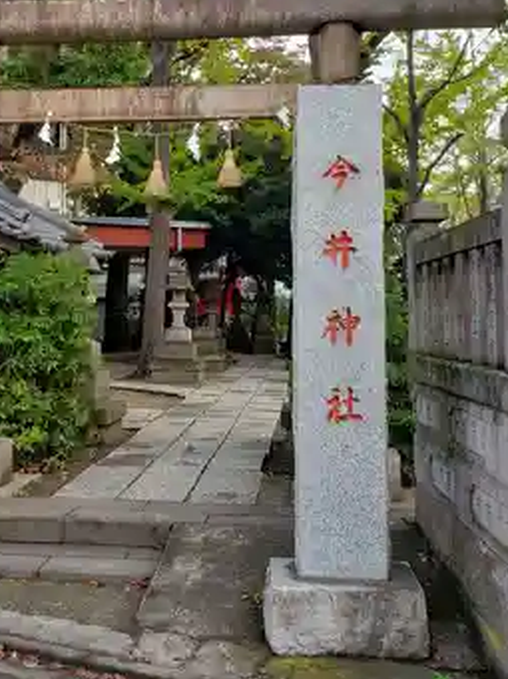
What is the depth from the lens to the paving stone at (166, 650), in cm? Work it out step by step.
Edges: (136, 644), (195, 652)
Physical size across the line of sight ≈ 34.5 cm
Size in the image = √((195 - 136)² + (652 - 644)²) = 60 px
Focal length ≈ 870 px
Depth = focal length · physical size / size in the image = 870 · 34.5 / 60 = 500.2 cm
